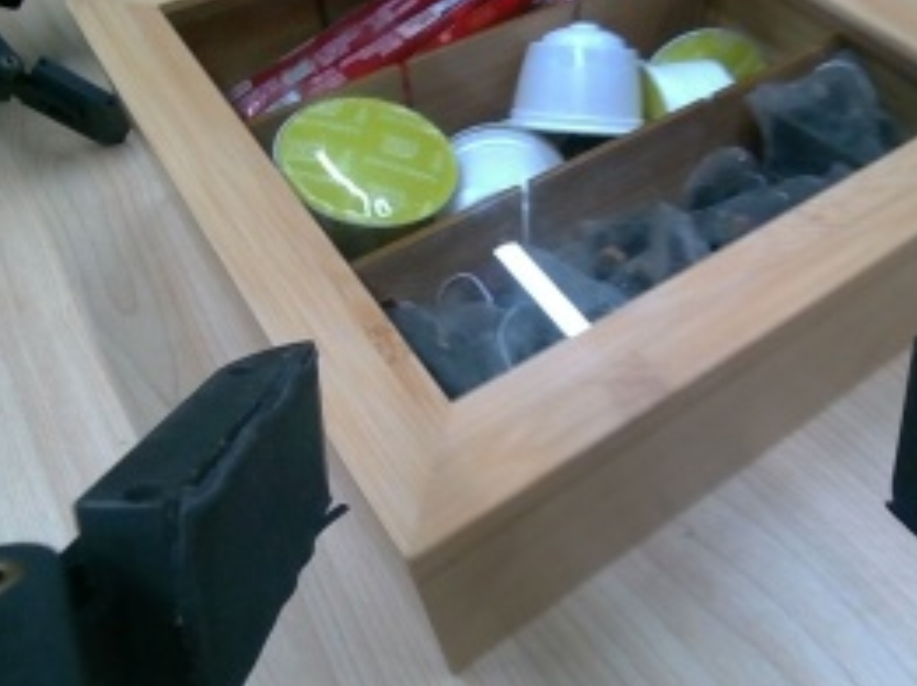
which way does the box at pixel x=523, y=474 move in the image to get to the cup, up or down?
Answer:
up
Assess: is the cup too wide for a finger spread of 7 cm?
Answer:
no
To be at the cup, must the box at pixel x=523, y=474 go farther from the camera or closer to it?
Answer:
farther
